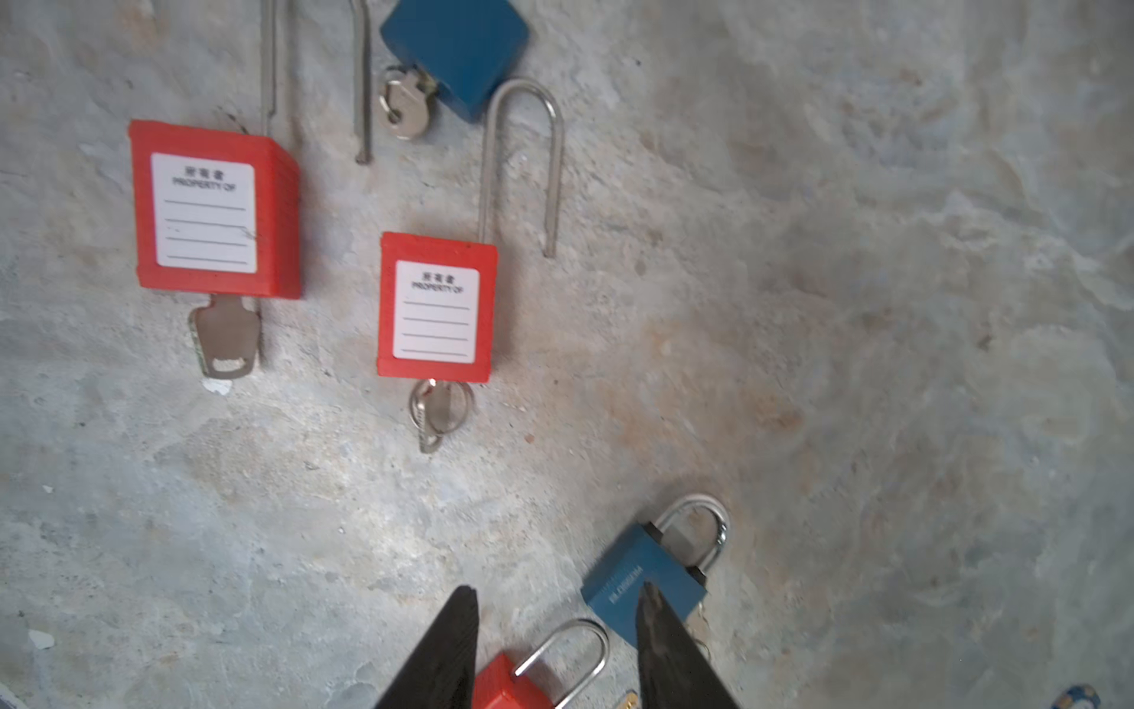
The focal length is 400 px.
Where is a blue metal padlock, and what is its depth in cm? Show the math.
Pixel: (635, 562)
Endpoints: (610, 627), (718, 500)
Span in the image = sqrt((718 - 610)^2 + (627 - 500)^2) = 167 px
Real span: about 7.0 cm
Distance from the camera = focal length * real span / span in the image = 400 * 7.0 / 167 = 16.8 cm
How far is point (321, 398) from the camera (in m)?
0.153
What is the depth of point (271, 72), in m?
0.135
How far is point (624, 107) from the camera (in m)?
0.157
